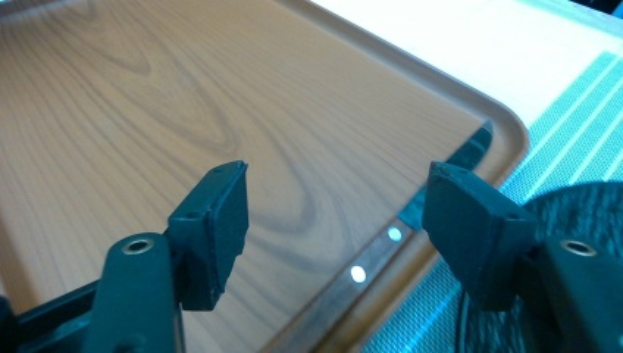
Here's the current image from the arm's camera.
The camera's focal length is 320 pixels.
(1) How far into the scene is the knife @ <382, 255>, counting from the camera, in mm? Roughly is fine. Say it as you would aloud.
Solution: one hundred forty-two millimetres
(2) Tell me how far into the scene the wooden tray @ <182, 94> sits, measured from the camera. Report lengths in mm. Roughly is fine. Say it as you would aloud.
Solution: two hundred seventeen millimetres
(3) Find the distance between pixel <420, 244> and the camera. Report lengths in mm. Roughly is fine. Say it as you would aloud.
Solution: one hundred fifty-three millimetres
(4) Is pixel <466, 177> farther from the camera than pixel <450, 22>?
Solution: nope
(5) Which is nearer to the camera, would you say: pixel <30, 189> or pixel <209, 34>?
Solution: pixel <30, 189>
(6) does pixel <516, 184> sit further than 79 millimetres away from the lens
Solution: yep
